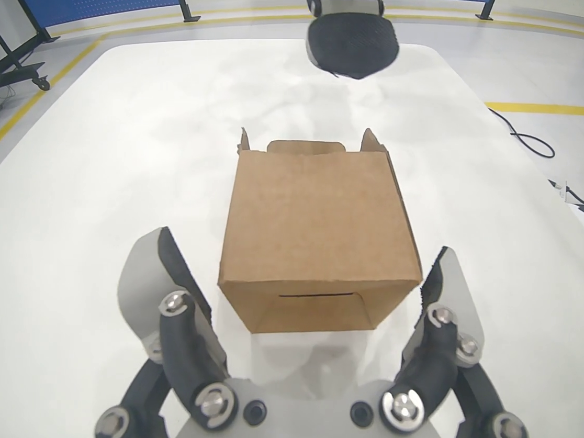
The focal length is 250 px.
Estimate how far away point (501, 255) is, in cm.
19.7
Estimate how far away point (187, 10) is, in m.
2.22
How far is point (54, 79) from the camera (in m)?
1.72
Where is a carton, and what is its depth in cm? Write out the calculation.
Location: (315, 223)
Edge pixels: (224, 238), (411, 229)
Span in pixels = sqrt((411 - 224)^2 + (238 - 229)^2) = 187 px
Actual span: about 7.9 cm
Depth = focal length * actual span / span in pixels = 250 * 7.9 / 187 = 10.6 cm
